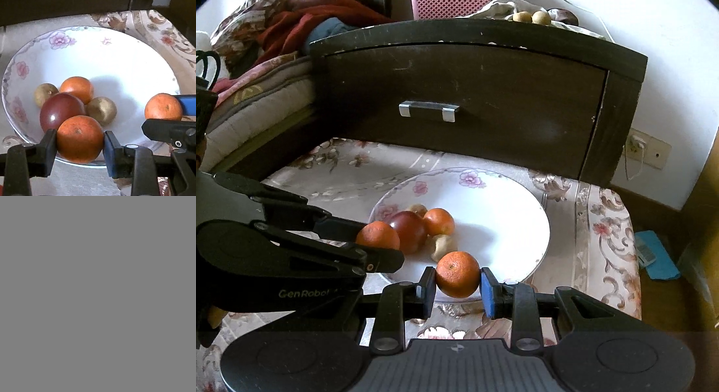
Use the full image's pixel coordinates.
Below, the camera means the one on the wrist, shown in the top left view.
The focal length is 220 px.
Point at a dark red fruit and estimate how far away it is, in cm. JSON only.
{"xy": [60, 109], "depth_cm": 16.6}
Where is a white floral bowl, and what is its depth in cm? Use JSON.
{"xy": [132, 62], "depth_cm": 24.6}
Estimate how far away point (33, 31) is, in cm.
27.8
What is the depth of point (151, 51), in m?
0.239
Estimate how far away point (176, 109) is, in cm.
14.4
